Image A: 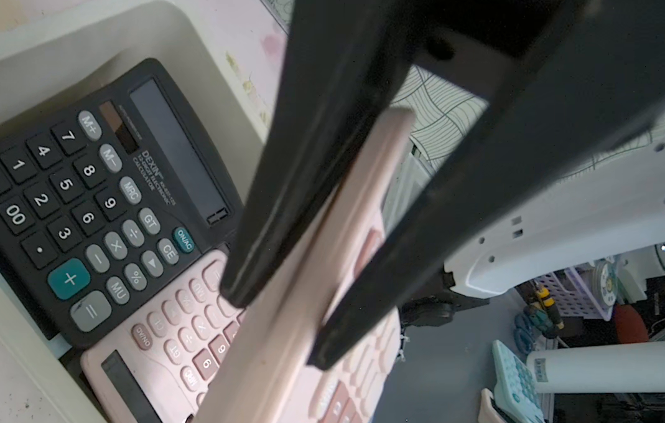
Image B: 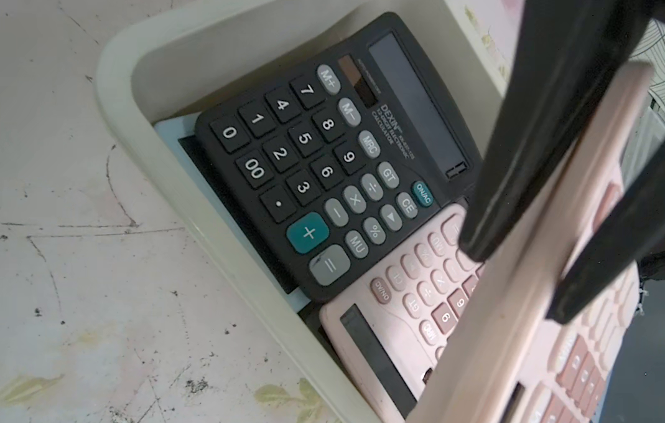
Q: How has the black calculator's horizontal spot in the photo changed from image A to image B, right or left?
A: right
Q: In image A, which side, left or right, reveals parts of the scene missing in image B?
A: right
